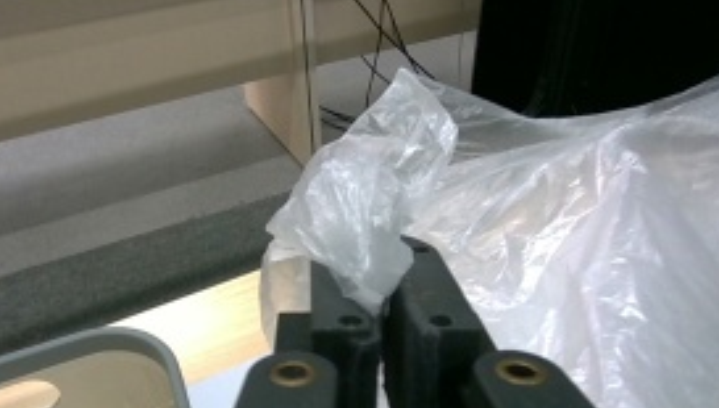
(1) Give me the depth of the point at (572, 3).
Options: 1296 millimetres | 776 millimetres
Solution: 1296 millimetres
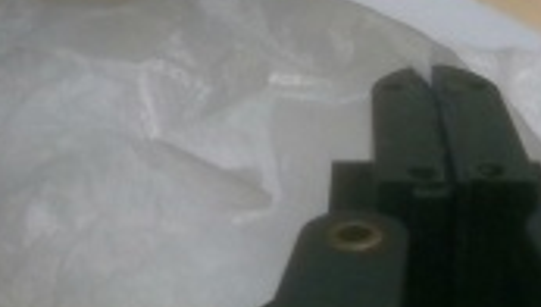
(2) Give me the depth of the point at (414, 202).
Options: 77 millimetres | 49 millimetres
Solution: 77 millimetres
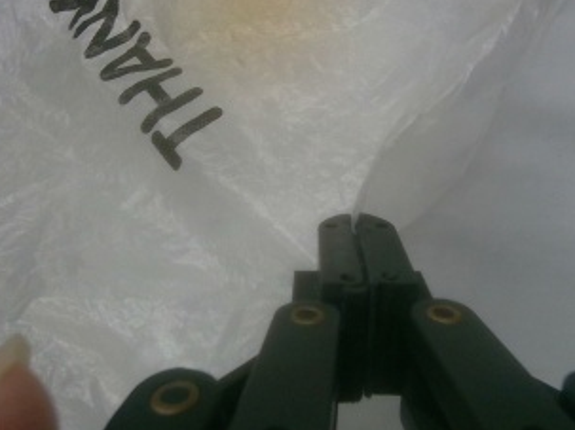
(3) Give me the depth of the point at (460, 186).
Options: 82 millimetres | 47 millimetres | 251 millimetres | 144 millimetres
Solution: 144 millimetres
